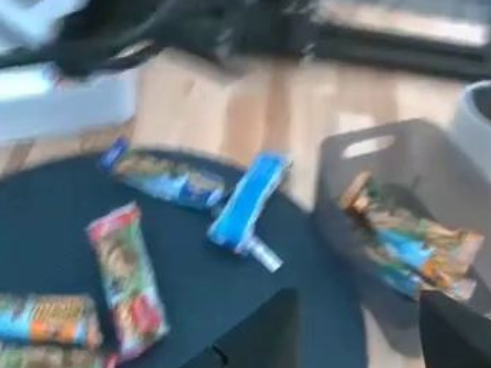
> In gripper-forward terms, how far away is the grey bin @ (460, 224) from the tips?
[A] 19.1 centimetres
[B] 57.3 centimetres
[C] 33.1 centimetres
C
> Looking at the image, how far left or right of the fingertips is the grey bin @ (460, 224)?
[A] 12.8 centimetres to the left
[B] 12.8 centimetres to the right
B
